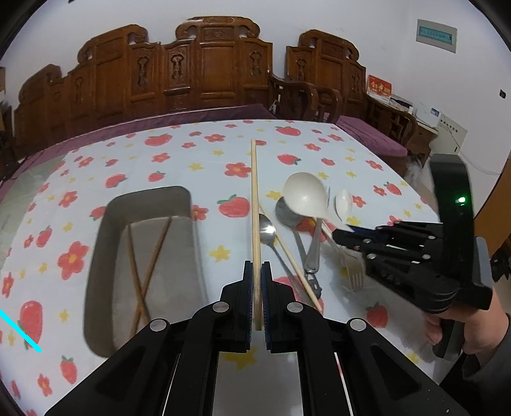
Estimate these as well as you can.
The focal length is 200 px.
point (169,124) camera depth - 894 mm
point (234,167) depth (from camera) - 404 mm
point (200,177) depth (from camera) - 370 mm
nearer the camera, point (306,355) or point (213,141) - Point (306,355)
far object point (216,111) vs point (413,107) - Point (413,107)
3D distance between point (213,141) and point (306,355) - 507 mm
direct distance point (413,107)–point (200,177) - 2010 mm
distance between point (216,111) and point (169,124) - 291 mm
